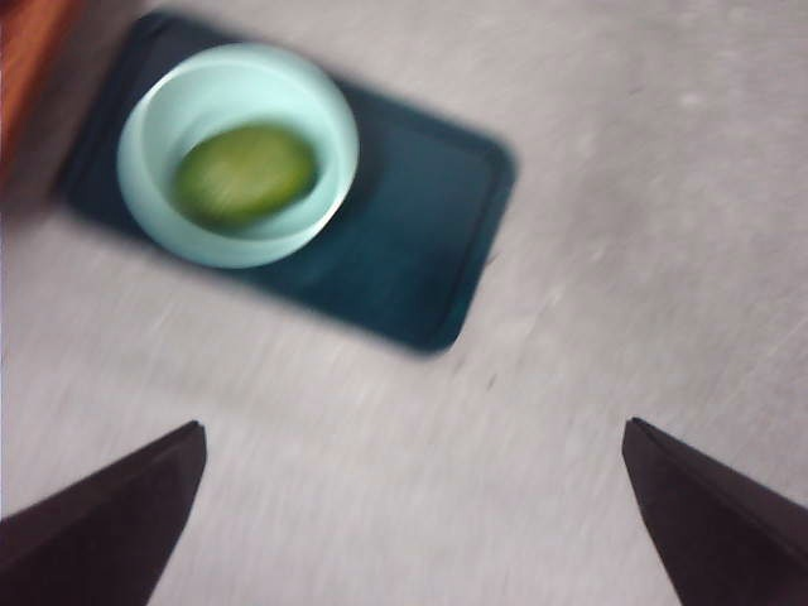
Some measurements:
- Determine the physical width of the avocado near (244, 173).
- 5.3 cm
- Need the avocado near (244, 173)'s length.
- 8.1 cm
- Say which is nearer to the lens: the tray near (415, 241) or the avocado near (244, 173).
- the avocado
